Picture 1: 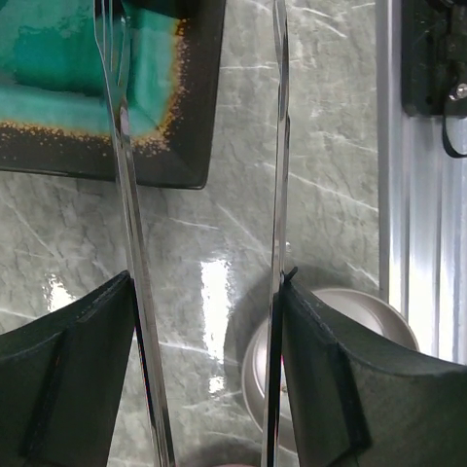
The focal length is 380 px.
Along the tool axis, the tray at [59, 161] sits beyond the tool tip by 2.6 inches.
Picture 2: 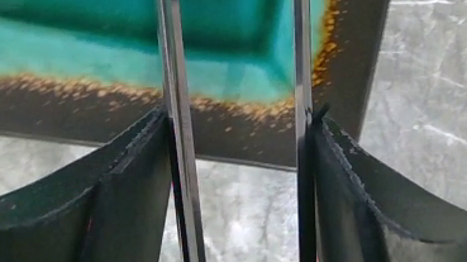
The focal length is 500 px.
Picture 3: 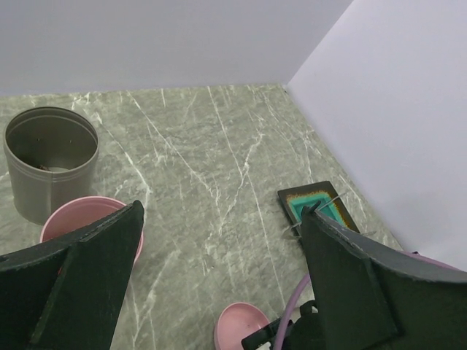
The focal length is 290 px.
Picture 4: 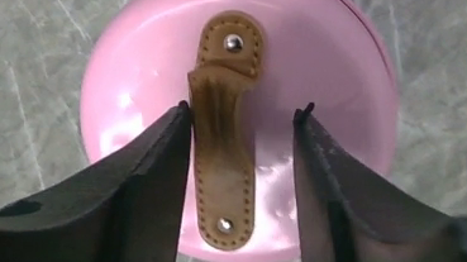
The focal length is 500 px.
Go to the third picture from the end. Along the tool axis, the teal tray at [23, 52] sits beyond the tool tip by 1.7 inches.
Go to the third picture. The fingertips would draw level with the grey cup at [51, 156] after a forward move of 9.1 inches.
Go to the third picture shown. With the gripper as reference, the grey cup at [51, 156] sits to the left.
